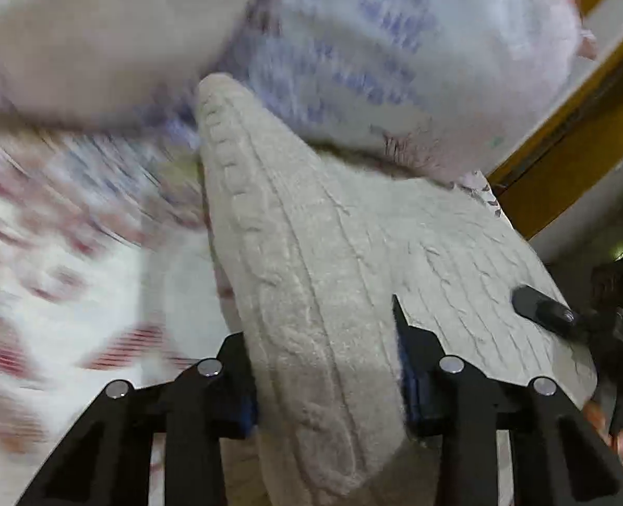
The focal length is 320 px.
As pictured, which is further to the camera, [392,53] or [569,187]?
[569,187]

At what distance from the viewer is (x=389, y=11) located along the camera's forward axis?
0.189 m

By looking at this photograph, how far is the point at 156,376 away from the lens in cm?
11.7

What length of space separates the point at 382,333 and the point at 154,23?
0.617 ft

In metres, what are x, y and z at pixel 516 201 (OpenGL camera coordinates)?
(1.222, 0.290, -1.615)

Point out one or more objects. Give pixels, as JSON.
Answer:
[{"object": "beige cable-knit sweater", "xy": [333, 252]}, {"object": "floral bedspread", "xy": [46, 252]}]

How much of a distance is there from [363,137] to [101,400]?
0.926 feet

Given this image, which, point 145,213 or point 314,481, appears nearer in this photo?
point 314,481

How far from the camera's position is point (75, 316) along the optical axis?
0.110 meters

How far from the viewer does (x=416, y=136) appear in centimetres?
29.7

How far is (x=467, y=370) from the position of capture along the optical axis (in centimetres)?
7.7

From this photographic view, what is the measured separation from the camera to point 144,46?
135 millimetres

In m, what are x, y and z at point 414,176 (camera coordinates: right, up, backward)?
(0.122, 0.091, -0.360)

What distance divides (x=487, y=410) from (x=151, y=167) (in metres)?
0.200

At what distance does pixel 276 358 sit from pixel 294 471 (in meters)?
0.035

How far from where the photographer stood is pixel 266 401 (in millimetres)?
84

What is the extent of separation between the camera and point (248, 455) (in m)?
0.118

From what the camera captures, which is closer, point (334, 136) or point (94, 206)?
point (94, 206)
